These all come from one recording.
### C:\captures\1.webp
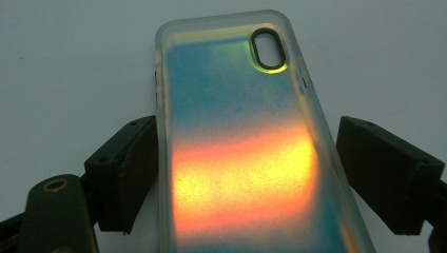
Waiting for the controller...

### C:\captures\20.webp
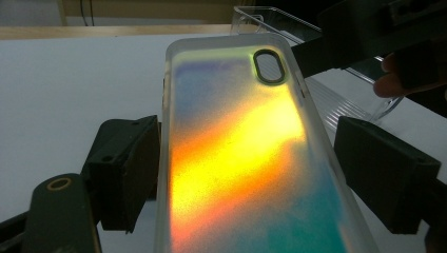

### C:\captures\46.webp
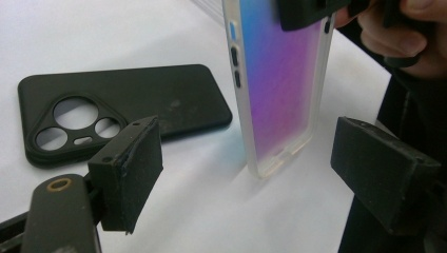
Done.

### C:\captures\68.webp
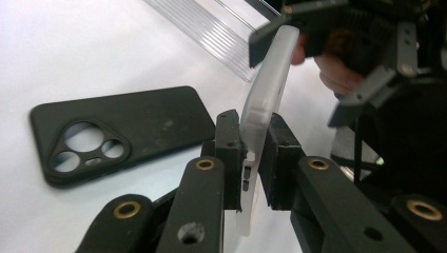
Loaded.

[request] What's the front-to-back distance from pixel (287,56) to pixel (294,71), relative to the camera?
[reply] 32.7 centimetres
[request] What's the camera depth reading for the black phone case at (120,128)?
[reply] 21.3 centimetres
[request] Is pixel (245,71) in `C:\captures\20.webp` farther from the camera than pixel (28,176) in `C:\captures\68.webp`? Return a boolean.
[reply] false
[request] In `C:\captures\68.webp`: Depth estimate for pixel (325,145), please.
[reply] 36.1 centimetres
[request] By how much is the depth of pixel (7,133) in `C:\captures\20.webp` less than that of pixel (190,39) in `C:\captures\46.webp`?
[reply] 8.8 centimetres
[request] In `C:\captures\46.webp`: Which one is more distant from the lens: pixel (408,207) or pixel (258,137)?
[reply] pixel (258,137)
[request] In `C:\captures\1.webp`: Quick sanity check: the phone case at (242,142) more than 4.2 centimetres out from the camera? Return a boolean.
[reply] true
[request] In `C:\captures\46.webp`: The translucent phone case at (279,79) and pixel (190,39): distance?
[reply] 17.0 centimetres
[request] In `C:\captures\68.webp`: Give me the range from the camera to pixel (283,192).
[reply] 8.1 centimetres
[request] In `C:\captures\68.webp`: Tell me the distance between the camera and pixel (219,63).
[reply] 34.7 centimetres
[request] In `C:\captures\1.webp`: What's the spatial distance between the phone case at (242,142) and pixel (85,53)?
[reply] 10.7 centimetres
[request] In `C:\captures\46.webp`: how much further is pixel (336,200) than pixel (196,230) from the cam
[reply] 6.6 centimetres
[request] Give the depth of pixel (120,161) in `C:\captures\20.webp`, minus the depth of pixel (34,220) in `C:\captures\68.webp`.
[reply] -9.5 centimetres
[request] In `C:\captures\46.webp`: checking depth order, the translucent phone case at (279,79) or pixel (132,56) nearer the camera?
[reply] the translucent phone case at (279,79)
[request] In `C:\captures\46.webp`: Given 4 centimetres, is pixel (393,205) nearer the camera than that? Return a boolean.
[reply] false
